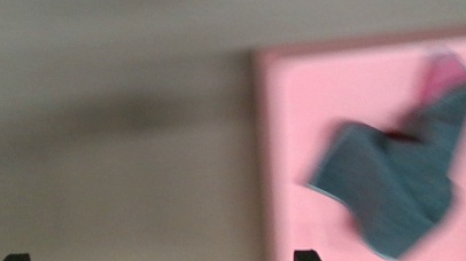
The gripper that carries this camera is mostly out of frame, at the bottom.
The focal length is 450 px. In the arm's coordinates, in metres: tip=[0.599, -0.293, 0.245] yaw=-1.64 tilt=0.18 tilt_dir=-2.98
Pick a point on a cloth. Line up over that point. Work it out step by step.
Cloth: at (389, 175)
Where the gripper would land: (167, 83)
Gap right in the picture ~ 0.202 m
Gap up in the picture ~ -0.084 m
Picture right, in the arm's axes = (cos(yaw), sin(yaw)) = (cos(-1.64), sin(-1.64)) = (-0.069, -0.998)
Picture up, in the arm's axes = (-sin(yaw), cos(yaw)) = (0.998, -0.069)
Move = gap right * picture right + gap up * picture up = 0.202 * (-0.069, -0.998) + (-0.084) * (0.998, -0.069) = (-0.098, -0.196) m
Goal = tip + move = (0.599, -0.293) + (-0.098, -0.196) = (0.501, -0.489) m
Length of the move = sqrt((-0.098)**2 + (-0.196)**2) = 0.219 m
Already lined up (within 0.02 m)? 0.219 >= 0.02, so no
